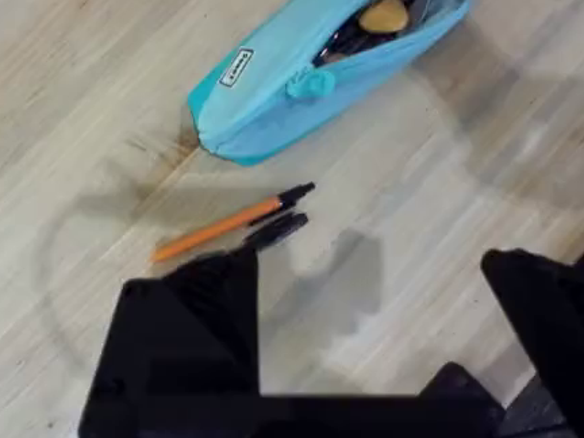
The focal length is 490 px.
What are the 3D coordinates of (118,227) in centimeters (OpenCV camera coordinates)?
(-14.1, 0.7, 39.0)

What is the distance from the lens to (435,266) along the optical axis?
17.53 inches

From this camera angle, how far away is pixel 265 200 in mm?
410

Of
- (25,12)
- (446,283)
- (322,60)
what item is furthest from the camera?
(446,283)

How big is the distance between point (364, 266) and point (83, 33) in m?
0.303

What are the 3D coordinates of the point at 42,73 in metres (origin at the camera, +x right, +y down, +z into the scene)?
(-0.199, -0.116, 0.382)

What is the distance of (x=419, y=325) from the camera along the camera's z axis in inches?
17.33

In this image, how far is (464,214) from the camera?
45.3 cm

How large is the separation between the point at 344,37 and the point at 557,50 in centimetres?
21.8

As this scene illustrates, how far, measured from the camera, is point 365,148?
0.435 metres

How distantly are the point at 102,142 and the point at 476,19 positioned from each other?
13.76 inches

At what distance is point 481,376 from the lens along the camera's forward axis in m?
0.451

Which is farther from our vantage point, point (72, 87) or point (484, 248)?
point (484, 248)

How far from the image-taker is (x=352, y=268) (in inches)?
16.90

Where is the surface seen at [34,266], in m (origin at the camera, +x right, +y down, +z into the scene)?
(-0.203, 0.038, 0.375)

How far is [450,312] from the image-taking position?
446 millimetres

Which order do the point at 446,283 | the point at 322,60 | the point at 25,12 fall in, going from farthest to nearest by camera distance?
the point at 446,283
the point at 25,12
the point at 322,60

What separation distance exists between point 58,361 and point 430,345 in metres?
0.312

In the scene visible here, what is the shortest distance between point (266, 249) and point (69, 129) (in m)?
0.187

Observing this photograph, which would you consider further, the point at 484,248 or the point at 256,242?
the point at 484,248

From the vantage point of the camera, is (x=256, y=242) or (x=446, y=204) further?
(x=446, y=204)

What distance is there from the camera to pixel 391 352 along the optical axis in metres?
0.434

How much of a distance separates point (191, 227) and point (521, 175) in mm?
302
